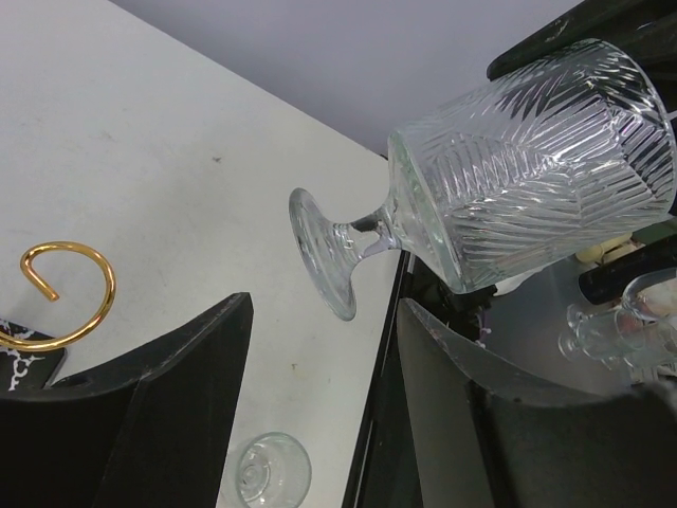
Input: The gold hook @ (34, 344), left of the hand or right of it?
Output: left
